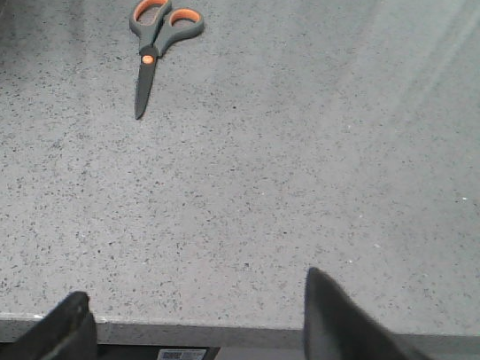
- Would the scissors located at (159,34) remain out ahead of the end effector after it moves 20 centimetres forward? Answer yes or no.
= yes
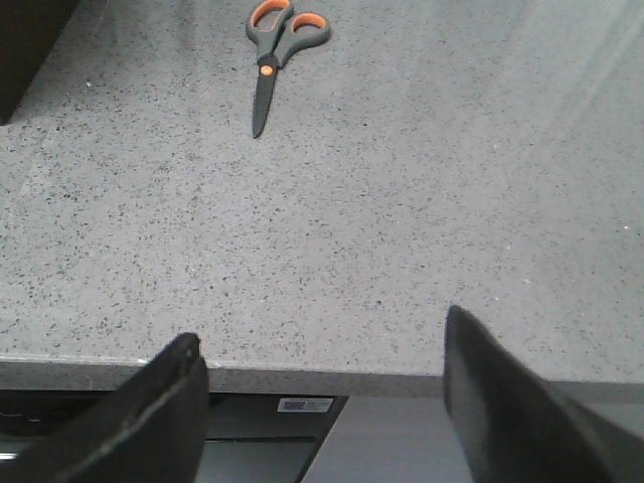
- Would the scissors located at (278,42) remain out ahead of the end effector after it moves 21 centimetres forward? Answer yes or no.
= yes
